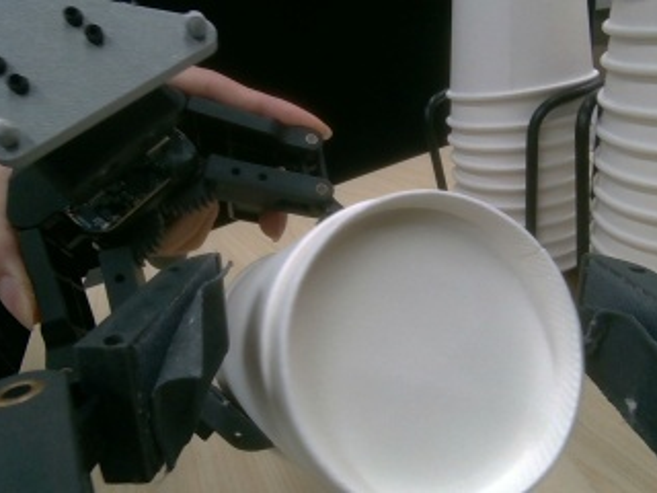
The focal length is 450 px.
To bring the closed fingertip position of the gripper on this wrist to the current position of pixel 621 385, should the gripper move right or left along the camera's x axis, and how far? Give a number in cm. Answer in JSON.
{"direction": "right", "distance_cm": 3.8}

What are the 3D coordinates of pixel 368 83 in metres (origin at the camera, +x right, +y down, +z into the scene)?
(0.096, -0.385, 1.050)

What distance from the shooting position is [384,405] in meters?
0.091

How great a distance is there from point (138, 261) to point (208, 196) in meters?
0.034

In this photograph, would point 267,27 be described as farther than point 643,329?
Yes

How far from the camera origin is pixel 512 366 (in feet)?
0.313

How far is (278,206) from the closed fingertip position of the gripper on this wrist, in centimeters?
7.7

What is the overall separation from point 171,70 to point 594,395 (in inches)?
8.86

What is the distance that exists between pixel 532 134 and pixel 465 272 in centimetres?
16.5

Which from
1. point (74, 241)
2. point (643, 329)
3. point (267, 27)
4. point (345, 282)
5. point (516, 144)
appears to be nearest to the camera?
point (643, 329)

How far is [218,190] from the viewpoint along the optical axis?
0.168 m

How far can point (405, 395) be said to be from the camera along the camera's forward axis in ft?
0.301

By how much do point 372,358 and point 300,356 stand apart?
0.015 meters

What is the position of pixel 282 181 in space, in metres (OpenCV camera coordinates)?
(-0.017, -0.024, 0.169)

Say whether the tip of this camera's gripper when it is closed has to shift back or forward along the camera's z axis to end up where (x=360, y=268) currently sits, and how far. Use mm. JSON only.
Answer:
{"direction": "back", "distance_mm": 18}

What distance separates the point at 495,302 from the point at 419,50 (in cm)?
108.6

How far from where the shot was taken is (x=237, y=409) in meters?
0.146

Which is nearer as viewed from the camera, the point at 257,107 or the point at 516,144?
the point at 257,107

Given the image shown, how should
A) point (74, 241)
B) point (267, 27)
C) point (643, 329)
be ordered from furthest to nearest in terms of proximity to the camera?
point (267, 27)
point (74, 241)
point (643, 329)

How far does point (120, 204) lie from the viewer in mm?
153

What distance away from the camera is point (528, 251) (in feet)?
0.309

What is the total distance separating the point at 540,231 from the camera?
0.258m

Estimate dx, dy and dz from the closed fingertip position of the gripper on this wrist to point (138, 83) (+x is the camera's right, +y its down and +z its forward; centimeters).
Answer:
(-6.2, -4.7, 0.1)

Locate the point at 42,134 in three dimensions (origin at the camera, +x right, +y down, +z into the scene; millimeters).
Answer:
(-66, -26, 106)

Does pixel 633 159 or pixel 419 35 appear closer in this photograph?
pixel 633 159

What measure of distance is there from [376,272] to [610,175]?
0.529 feet

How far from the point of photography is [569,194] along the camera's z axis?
24.8cm
